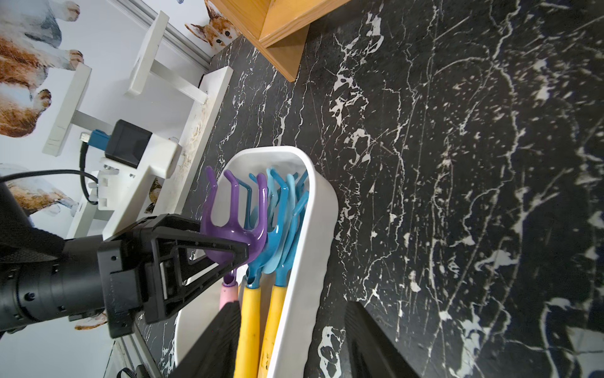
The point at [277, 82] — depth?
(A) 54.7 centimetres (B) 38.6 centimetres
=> B
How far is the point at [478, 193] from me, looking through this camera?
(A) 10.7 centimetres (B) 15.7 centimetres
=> B
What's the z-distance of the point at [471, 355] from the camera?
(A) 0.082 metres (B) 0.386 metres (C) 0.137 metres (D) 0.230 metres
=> C
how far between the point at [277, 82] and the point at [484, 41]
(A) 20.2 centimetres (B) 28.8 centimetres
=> B
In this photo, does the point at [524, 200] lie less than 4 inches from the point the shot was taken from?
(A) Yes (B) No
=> B
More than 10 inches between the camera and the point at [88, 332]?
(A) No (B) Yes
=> B
